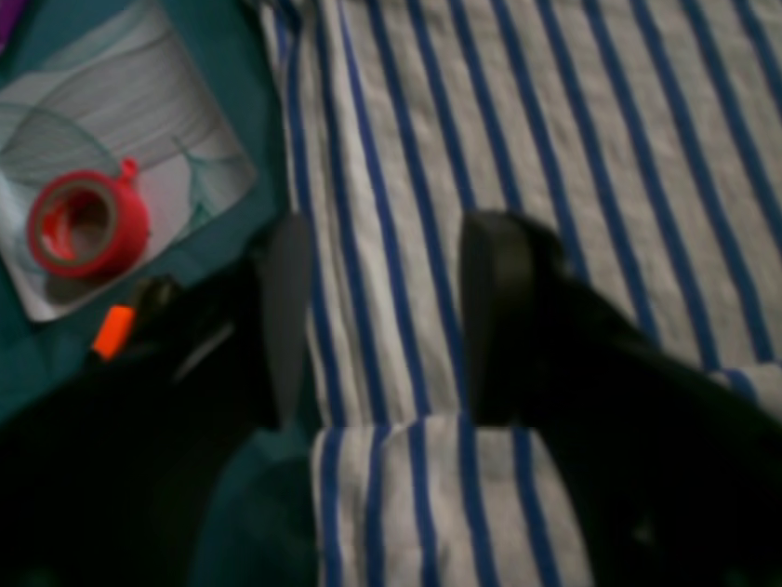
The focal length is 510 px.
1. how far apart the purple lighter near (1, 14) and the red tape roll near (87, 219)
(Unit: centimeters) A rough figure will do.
12
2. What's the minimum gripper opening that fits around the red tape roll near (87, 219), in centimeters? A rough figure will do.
5
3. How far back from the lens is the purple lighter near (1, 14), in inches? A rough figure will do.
10
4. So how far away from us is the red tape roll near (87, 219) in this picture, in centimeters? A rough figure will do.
23
